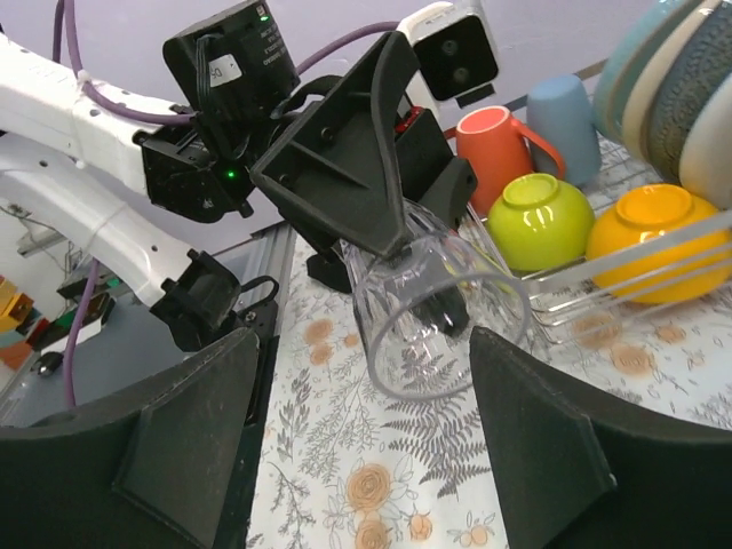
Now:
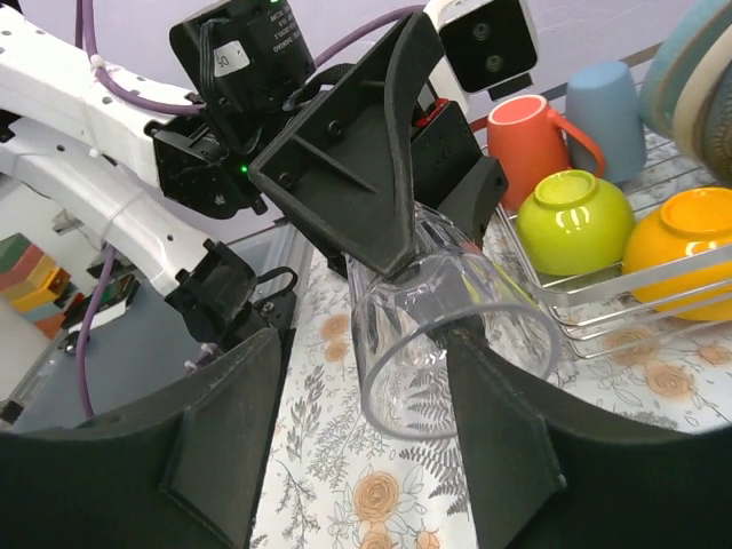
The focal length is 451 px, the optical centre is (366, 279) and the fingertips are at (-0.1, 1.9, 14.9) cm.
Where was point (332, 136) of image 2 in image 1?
[324, 141]
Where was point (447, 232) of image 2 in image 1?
[431, 221]
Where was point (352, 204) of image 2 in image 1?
[348, 198]
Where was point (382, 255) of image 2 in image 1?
[380, 239]
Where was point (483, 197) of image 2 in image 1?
[456, 192]
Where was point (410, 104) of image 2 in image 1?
[392, 111]
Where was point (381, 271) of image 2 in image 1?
[379, 253]
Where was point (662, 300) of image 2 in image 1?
[621, 284]
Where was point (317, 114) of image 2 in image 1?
[311, 122]
